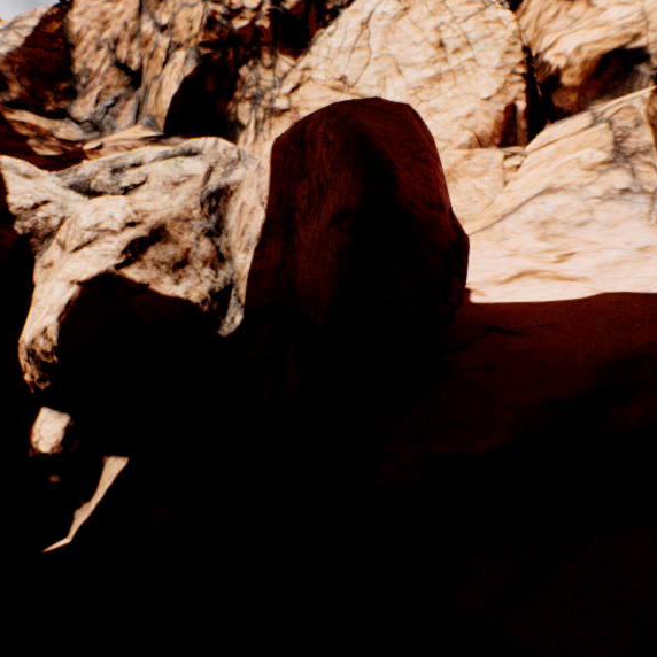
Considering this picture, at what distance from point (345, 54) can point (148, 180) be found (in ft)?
44.3

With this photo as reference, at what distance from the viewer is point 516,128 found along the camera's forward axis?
1457 centimetres

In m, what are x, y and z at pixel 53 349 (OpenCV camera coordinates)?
(-3.85, 0.28, 5.03)

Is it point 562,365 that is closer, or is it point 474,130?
point 562,365

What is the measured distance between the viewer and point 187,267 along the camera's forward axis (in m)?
5.99

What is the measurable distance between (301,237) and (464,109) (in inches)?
507

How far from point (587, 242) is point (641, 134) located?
5336mm

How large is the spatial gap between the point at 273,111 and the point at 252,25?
4.25 metres

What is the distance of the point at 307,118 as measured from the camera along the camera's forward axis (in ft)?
16.2

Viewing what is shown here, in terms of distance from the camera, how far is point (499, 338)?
502 centimetres

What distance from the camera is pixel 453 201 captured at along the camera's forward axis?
11714 mm

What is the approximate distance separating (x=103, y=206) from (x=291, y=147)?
3125 mm

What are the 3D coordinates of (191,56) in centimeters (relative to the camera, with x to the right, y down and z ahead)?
(-566, -1119, 1476)

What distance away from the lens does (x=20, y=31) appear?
679 inches

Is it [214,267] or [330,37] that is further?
[330,37]

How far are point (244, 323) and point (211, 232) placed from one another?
6.02 ft

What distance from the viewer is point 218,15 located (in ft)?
48.5

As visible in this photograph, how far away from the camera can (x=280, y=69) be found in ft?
51.4

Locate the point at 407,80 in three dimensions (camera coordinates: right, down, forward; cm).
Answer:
(334, -1065, 1568)

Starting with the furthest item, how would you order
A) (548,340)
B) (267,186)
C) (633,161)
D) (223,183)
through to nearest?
(633,161) > (223,183) > (267,186) > (548,340)

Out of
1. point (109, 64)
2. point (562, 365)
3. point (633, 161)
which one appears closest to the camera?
point (562, 365)

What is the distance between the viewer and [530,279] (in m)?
6.47

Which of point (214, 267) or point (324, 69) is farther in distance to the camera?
point (324, 69)
